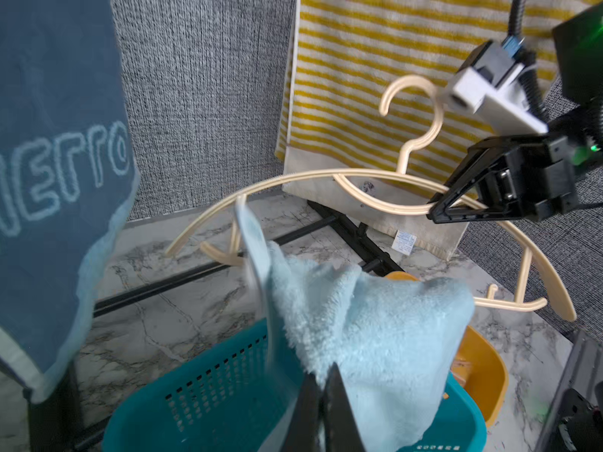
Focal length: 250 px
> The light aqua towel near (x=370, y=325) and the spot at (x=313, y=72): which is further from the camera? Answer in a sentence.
Depth comparison of the light aqua towel near (x=370, y=325) and the spot at (x=313, y=72): the farther is the spot at (x=313, y=72).
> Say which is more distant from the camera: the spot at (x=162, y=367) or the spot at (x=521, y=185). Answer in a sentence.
Of the spot at (x=162, y=367) and the spot at (x=521, y=185), the one sitting further away is the spot at (x=162, y=367).
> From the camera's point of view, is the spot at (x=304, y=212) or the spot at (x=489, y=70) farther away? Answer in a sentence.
Checking the spot at (x=489, y=70) against the spot at (x=304, y=212), the farther from the camera turns out to be the spot at (x=304, y=212).
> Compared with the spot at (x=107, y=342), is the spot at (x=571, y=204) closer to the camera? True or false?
true
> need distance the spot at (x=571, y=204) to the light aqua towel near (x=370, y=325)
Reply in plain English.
Straight-line distance, the spot at (x=571, y=204) to the light aqua towel near (x=370, y=325): 0.209 meters.
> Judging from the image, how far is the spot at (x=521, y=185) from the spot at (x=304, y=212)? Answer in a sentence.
The segment joining the spot at (x=521, y=185) and the spot at (x=304, y=212) has a length of 0.491 meters.
